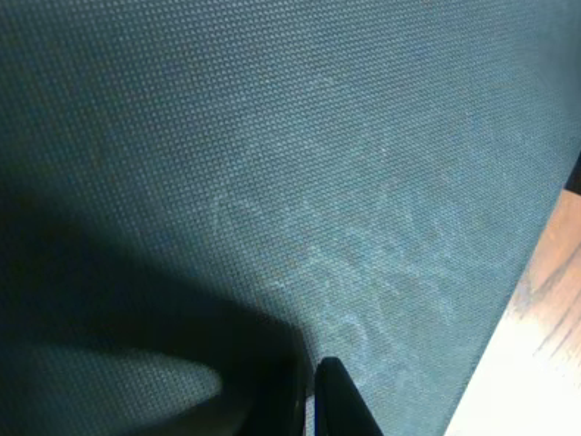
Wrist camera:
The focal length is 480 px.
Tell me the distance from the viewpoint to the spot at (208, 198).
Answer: It's roughly 0.078 m from the lens.
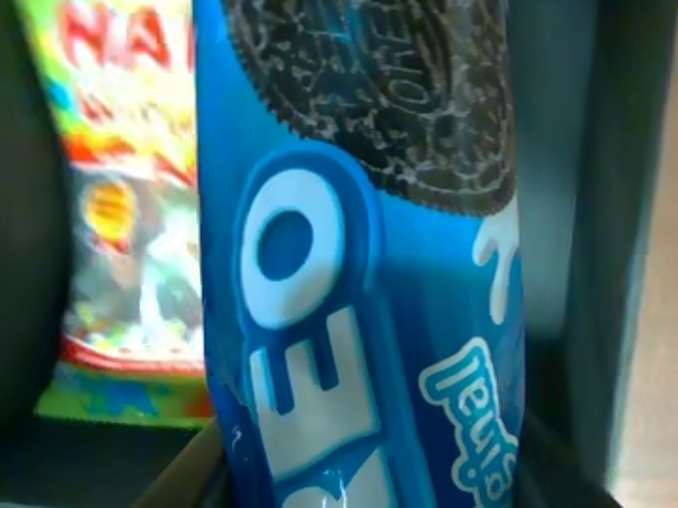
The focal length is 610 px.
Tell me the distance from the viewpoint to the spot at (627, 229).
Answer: It's roughly 0.154 m from the lens.
